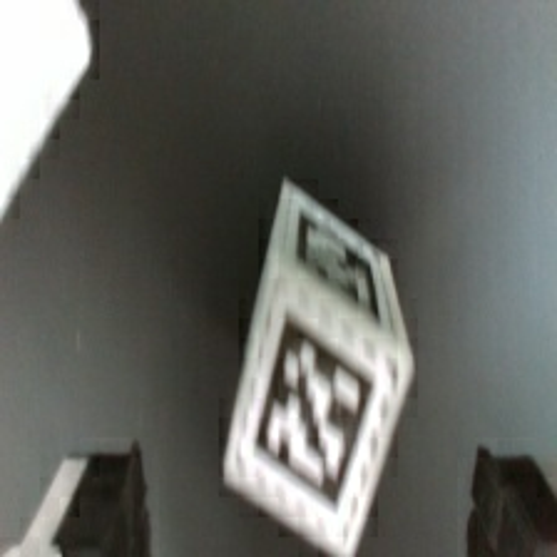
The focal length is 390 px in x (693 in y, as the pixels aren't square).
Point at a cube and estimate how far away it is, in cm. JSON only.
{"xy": [326, 371], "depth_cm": 8.0}
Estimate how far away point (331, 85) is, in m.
0.098
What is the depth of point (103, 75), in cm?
10.2
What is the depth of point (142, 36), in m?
0.100
